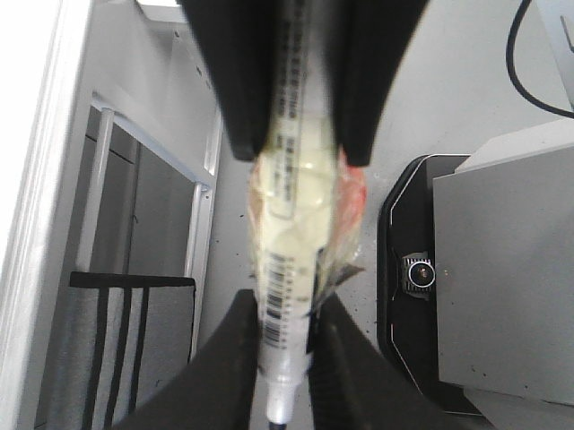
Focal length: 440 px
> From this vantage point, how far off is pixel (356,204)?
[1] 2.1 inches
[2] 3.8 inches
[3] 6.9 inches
2
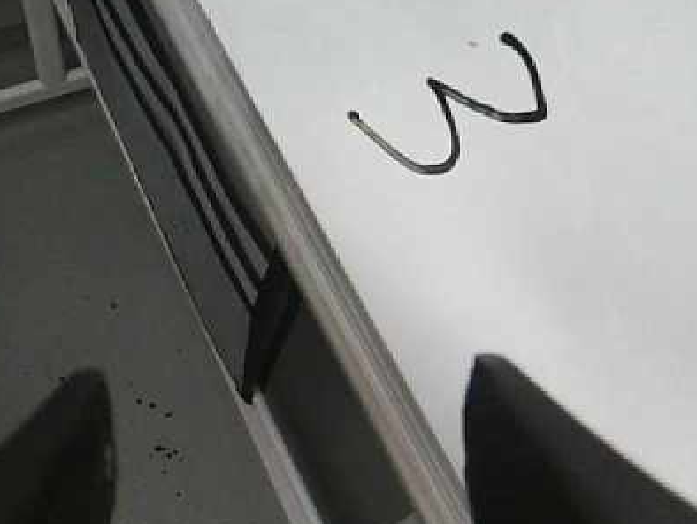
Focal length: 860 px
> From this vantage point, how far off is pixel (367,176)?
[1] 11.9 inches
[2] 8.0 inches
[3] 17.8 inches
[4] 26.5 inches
1
